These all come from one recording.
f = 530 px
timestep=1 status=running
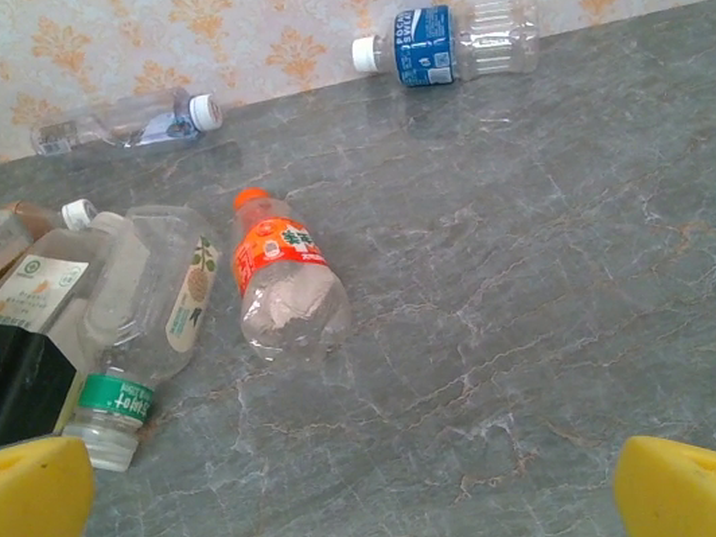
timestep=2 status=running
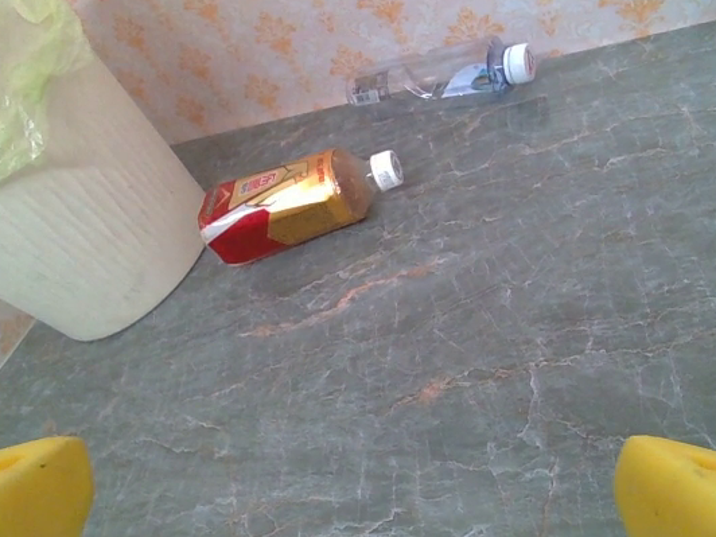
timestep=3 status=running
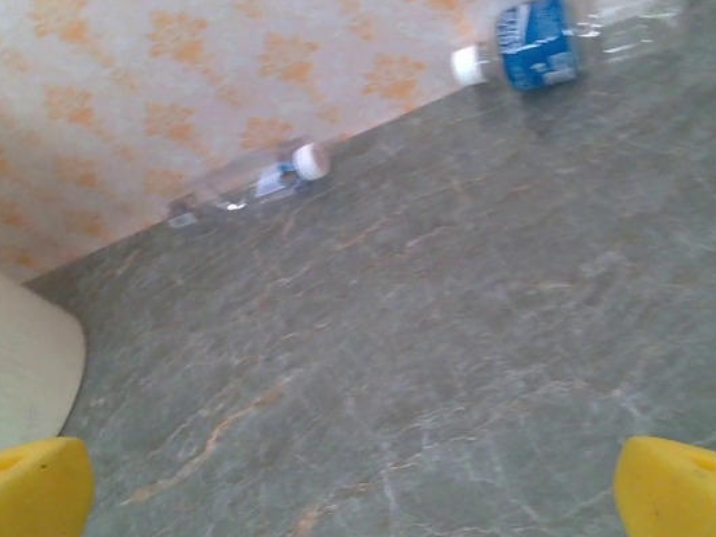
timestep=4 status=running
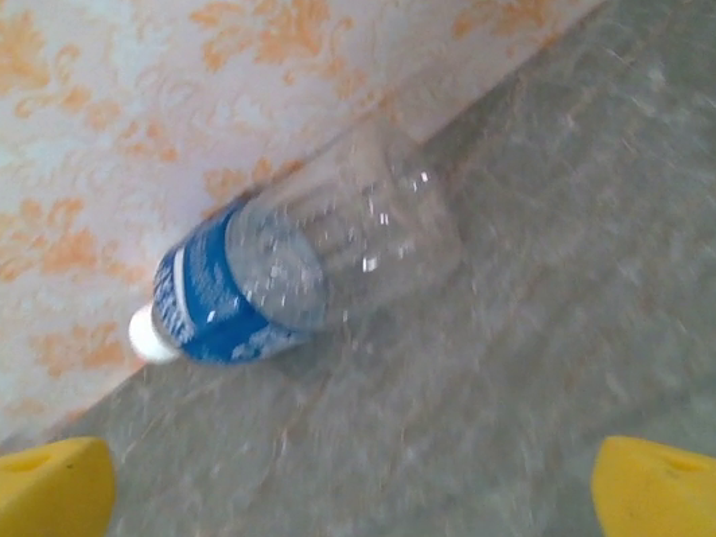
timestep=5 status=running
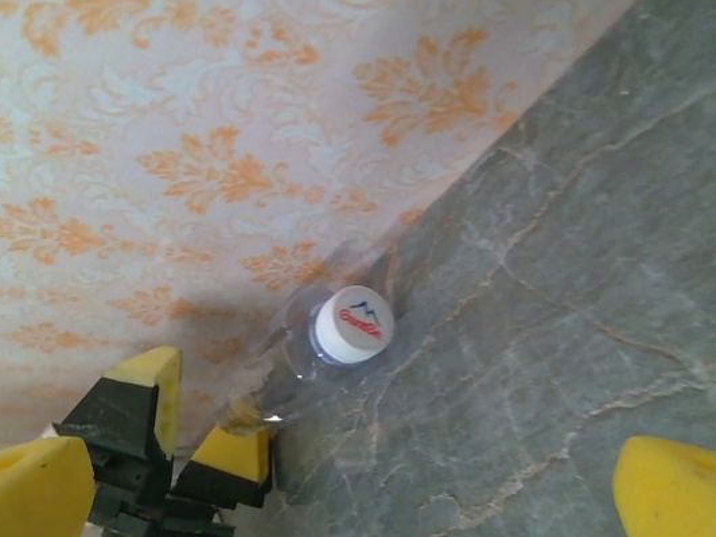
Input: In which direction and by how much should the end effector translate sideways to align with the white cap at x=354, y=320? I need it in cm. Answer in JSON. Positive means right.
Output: {"right_cm": 0.1}
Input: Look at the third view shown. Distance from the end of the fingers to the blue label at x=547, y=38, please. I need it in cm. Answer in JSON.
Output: {"estimate_cm": 36.8}
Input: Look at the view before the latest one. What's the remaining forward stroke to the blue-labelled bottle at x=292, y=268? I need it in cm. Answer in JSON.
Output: {"estimate_cm": 11.9}
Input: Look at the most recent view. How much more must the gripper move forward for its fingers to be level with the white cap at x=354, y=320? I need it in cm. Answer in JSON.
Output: {"estimate_cm": 12.5}
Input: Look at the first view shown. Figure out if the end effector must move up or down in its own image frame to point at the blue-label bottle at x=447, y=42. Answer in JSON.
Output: {"estimate": "up"}
